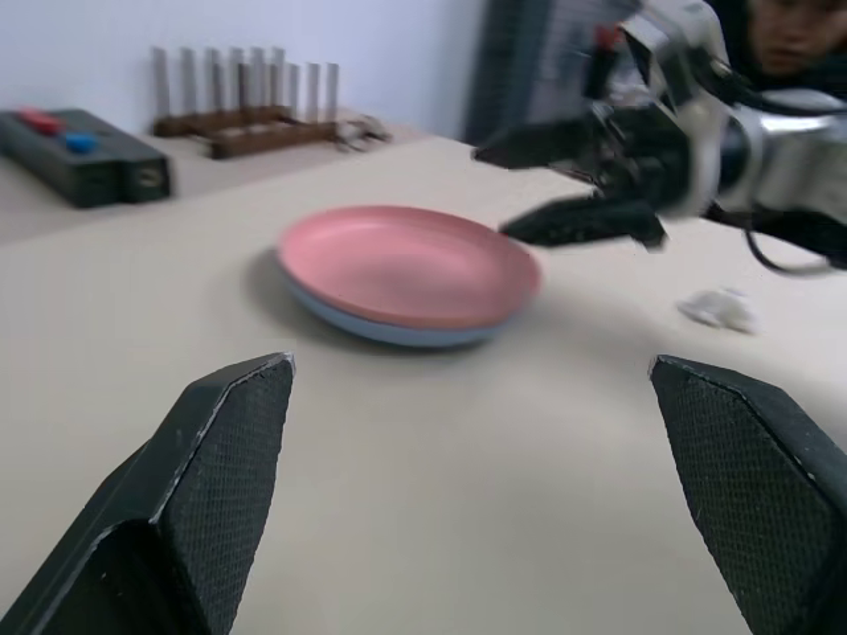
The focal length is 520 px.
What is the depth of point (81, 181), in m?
0.421
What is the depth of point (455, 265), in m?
0.427
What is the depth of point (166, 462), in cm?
6.2
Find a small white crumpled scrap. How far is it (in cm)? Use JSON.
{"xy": [716, 308], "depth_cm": 44.5}
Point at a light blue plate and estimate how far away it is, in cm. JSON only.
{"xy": [397, 335], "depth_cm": 30.7}
